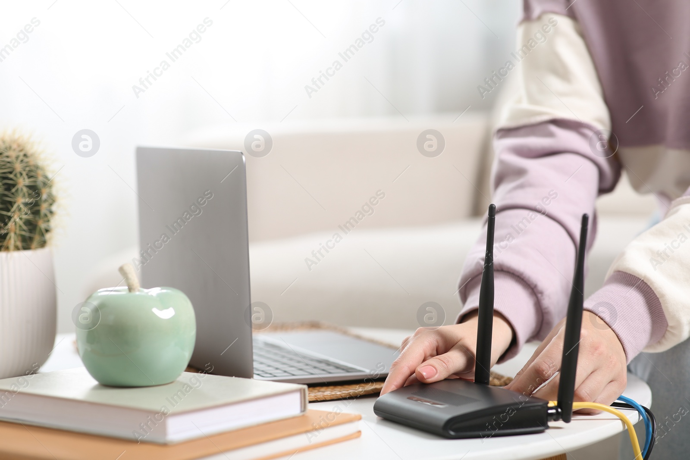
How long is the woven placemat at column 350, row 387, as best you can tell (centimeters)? 32.4 cm
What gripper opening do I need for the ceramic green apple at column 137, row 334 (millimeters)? 106 mm
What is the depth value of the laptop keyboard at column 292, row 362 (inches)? 45.7 in
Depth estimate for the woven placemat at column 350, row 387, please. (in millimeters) 1066 mm
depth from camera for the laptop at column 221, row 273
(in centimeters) 104.7 cm
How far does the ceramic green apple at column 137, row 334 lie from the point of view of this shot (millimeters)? 914 mm
